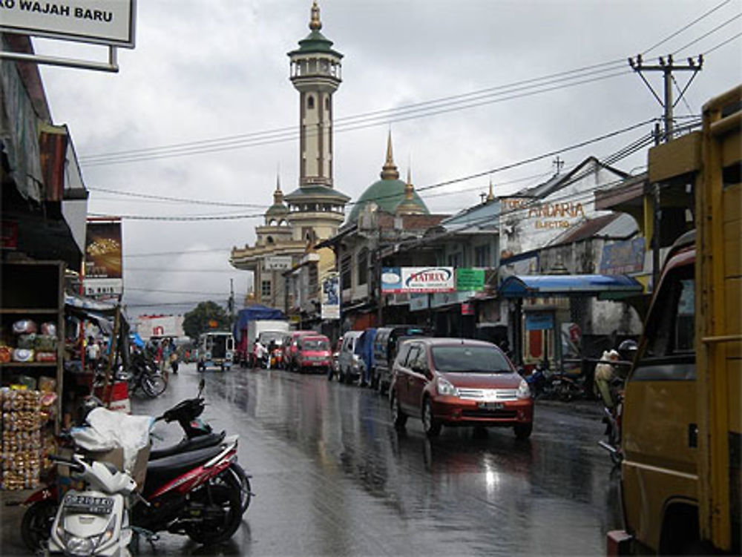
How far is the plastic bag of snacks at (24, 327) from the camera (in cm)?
1381.2
